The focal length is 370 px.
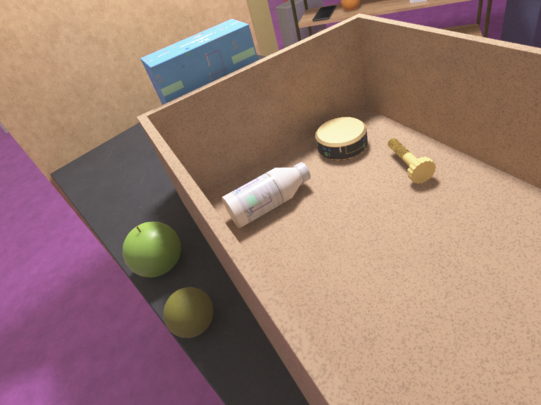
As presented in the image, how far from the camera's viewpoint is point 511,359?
340mm

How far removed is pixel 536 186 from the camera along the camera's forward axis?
1.566 feet

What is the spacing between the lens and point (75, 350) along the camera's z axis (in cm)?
123.2

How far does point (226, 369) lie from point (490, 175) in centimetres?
42.6

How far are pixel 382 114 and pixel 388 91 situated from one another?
0.178 ft

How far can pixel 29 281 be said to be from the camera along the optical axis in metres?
1.54

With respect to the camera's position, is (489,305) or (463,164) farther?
(463,164)

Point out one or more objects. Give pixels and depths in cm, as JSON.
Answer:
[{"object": "bottle", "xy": [264, 193], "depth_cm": 53.2}, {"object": "bolt", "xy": [417, 166], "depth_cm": 51.0}, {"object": "can", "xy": [341, 139], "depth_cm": 59.9}, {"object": "ball", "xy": [188, 312], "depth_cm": 40.8}]

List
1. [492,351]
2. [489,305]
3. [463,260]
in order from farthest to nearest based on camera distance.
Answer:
1. [463,260]
2. [489,305]
3. [492,351]

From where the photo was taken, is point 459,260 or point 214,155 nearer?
point 459,260

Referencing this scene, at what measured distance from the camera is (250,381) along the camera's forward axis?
0.39 meters

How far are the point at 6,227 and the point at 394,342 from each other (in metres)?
2.11

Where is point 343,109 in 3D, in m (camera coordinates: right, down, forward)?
(0.135, -0.173, 0.691)

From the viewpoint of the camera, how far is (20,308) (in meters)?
1.44

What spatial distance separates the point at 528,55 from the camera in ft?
1.33

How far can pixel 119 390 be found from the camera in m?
1.09

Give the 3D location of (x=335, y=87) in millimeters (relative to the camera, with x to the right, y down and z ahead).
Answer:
(115, -203, 657)

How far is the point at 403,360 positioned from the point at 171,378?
901 mm
